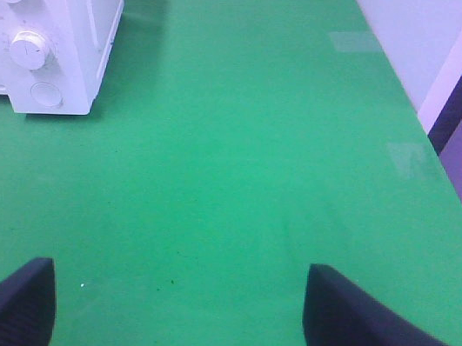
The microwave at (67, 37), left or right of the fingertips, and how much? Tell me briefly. That's 113 millimetres to the left.
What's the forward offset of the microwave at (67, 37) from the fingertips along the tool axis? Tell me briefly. That'd be 371 millimetres.
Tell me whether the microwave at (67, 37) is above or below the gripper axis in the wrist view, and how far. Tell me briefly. 46 millimetres up in the tool frame.
